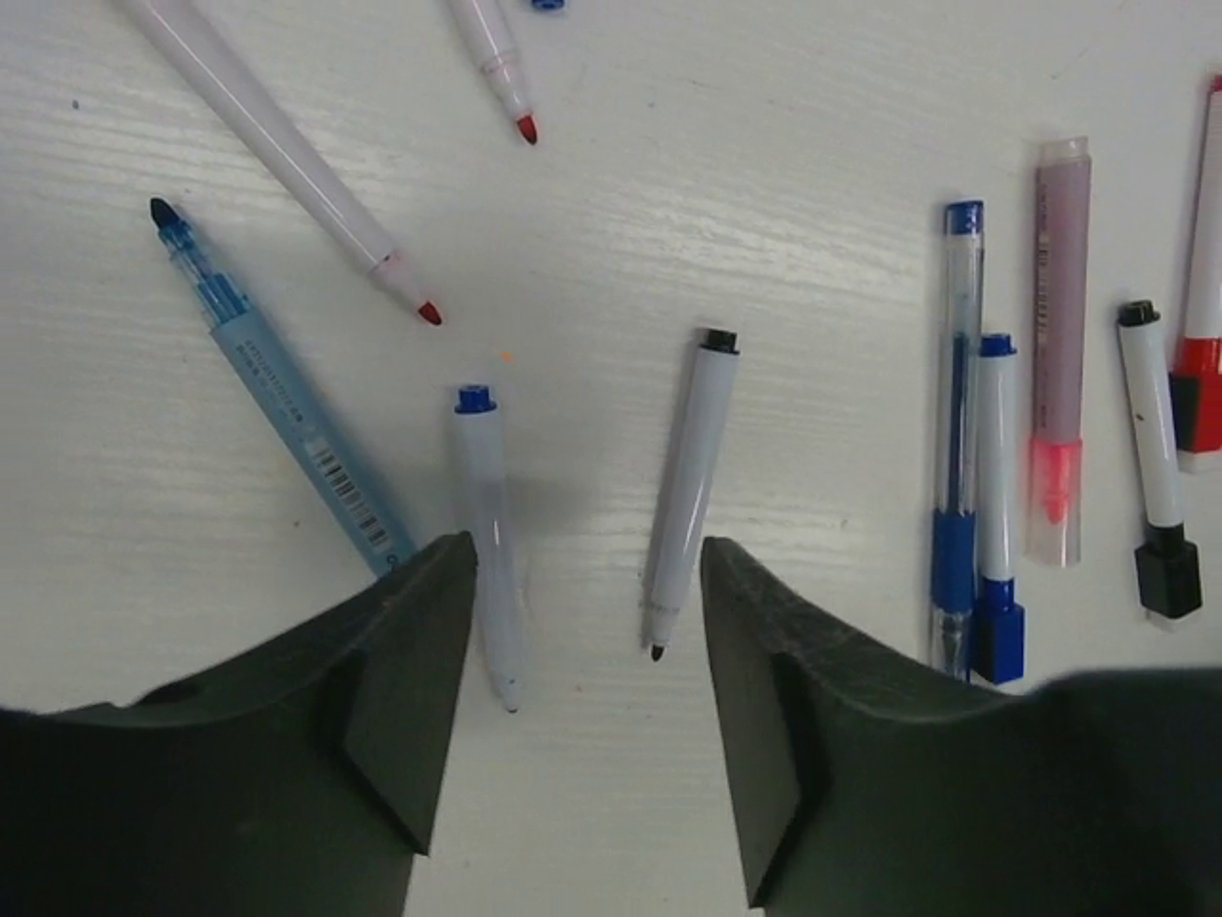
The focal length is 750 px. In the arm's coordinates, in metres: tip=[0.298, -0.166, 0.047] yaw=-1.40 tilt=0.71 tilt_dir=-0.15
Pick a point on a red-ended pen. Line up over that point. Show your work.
Red-ended pen: pixel (1194, 386)
Spot straight below the gripper: (554, 503)
Error right in the image: about 0.188 m
Error up in the image: about 0.023 m
Image right, in the arm's axes = (cos(yaw), sin(yaw)) = (cos(-1.40), sin(-1.40)) = (0.170, -0.985)
Image up, in the arm's axes = (-sin(yaw), cos(yaw)) = (0.985, 0.170)
Move = error right * image right + error up * image up = 0.188 * (0.170, -0.985) + 0.023 * (0.985, 0.170) = (0.055, -0.181) m
Goal = tip + move = (0.298, -0.166) + (0.055, -0.181) = (0.353, -0.347) m
Length of the move = sqrt(0.055^2 + (-0.181)^2) = 0.189 m
Lined up to begin with (within 0.02 m)? 0.189 >= 0.02, so no
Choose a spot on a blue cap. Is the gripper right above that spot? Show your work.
Blue cap: pixel (965, 218)
Spot straight below the gripper: (554, 503)
Error right in the image: about 0.104 m
Error up in the image: about 0.068 m
Image right, in the arm's axes = (cos(yaw), sin(yaw)) = (cos(-1.40), sin(-1.40)) = (0.170, -0.985)
Image up, in the arm's axes = (-sin(yaw), cos(yaw)) = (0.985, 0.170)
Move = error right * image right + error up * image up = 0.104 * (0.170, -0.985) + 0.068 * (0.985, 0.170) = (0.085, -0.091) m
Goal = tip + move = (0.298, -0.166) + (0.085, -0.091) = (0.383, -0.257) m
Length of the move = sqrt(0.085^2 + (-0.091)^2) = 0.125 m
Lined up (within 0.02 m)? 0.125 >= 0.02, so no
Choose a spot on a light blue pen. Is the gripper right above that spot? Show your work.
Light blue pen: pixel (243, 335)
Spot straight below the gripper: (554, 503)
Error right in the image: about -0.064 m
Error up in the image: about 0.043 m
Image right, in the arm's axes = (cos(yaw), sin(yaw)) = (cos(-1.40), sin(-1.40)) = (0.170, -0.985)
Image up, in the arm's axes = (-sin(yaw), cos(yaw)) = (0.985, 0.170)
Move = error right * image right + error up * image up = -0.064 * (0.170, -0.985) + 0.043 * (0.985, 0.170) = (0.031, 0.070) m
Goal = tip + move = (0.298, -0.166) + (0.031, 0.070) = (0.329, -0.096) m
Length of the move = sqrt(0.031^2 + 0.070^2) = 0.077 m
Lined up (within 0.02 m)? 0.077 >= 0.02, so no
